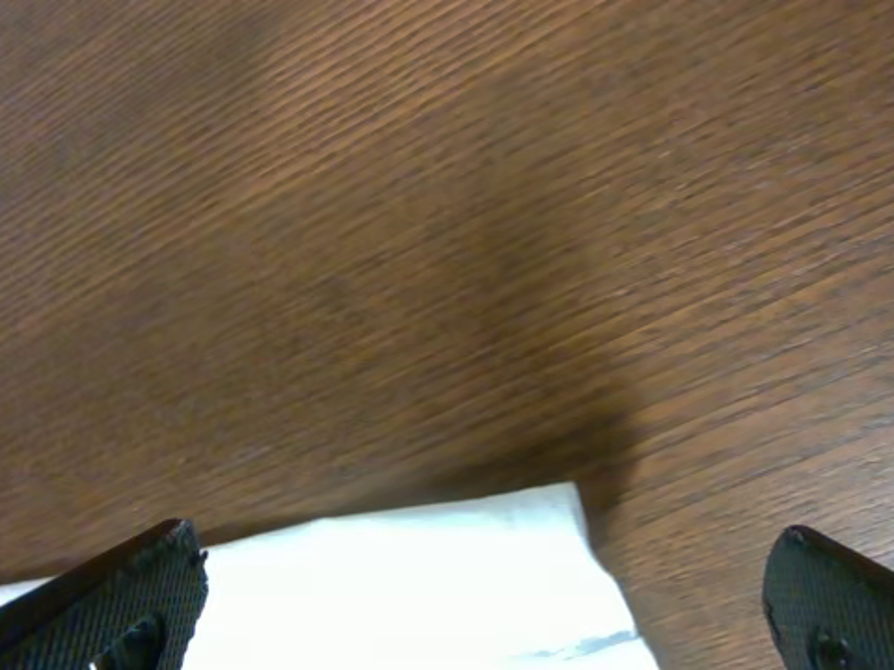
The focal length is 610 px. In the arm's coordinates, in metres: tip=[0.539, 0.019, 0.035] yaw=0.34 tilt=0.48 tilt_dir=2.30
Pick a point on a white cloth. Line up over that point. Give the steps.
White cloth: at (455, 585)
Going straight down, the gripper lands at: (521, 491)
Error right in the image ≈ -0.016 m
Error up in the image ≈ -0.023 m
Image right, in the arm's axes = (cos(yaw), sin(yaw)) = (cos(0.34), sin(0.34)) = (0.943, 0.333)
Image up, in the arm's axes = (-sin(yaw), cos(yaw)) = (-0.333, 0.943)
Move = error right · image right + error up · image up = -0.016 · (0.943, 0.333) + (-0.023) · (-0.333, 0.943) = (-0.007, -0.027) m
New position = tip + move = (0.539, 0.019) + (-0.007, -0.027) = (0.532, -0.008) m
Length of the move = √((-0.007)² + (-0.027)²) = 0.028 m
Lined up before moving (within 0.02 m)? 0.028 ≥ 0.02, so no
